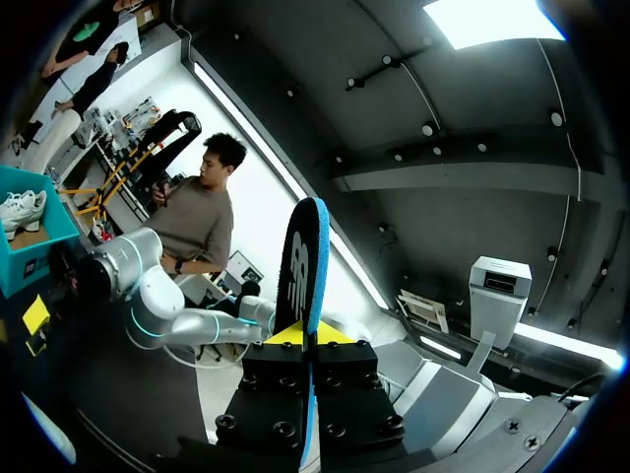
Q1. Looking at this photo, is the point at 273,149 or the point at 288,187 farther from where the picture was taken?
A1. the point at 288,187

Q2. Depth order question: does the point at 382,202 come after the point at 406,190 going away from the camera?
A2. yes

Q3. Is the point at 425,227 nearer the camera than the point at 394,354 is?
A3. no

Q4. Please give distance of the point at 191,343 from the point at 382,202.
A4. ~3.31 metres

